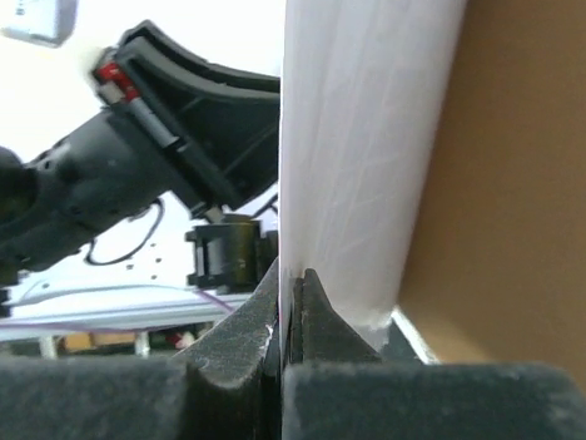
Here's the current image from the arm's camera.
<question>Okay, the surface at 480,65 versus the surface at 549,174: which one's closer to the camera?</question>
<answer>surface at 549,174</answer>
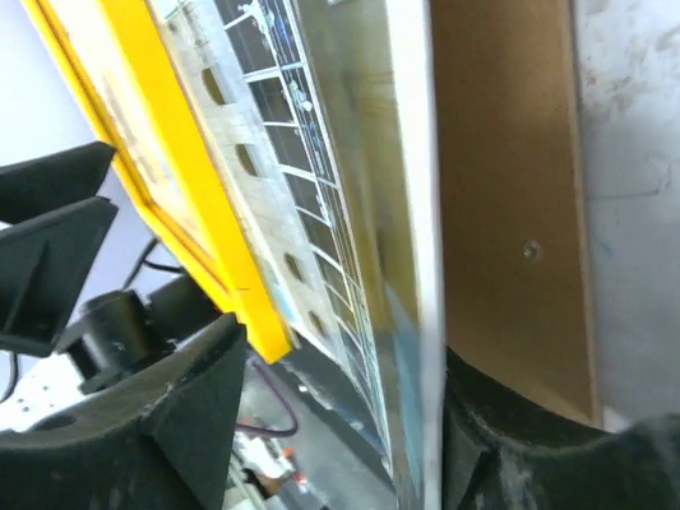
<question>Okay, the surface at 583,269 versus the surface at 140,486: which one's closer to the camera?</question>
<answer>surface at 140,486</answer>
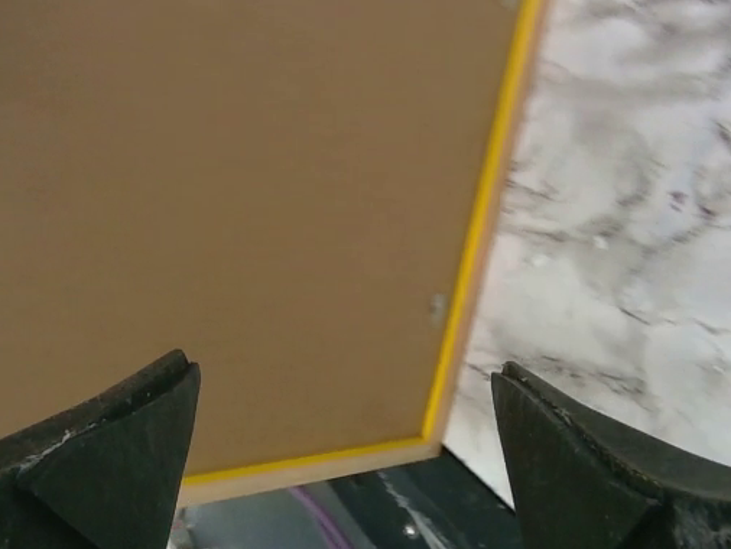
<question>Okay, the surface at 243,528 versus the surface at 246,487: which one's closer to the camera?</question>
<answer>surface at 246,487</answer>
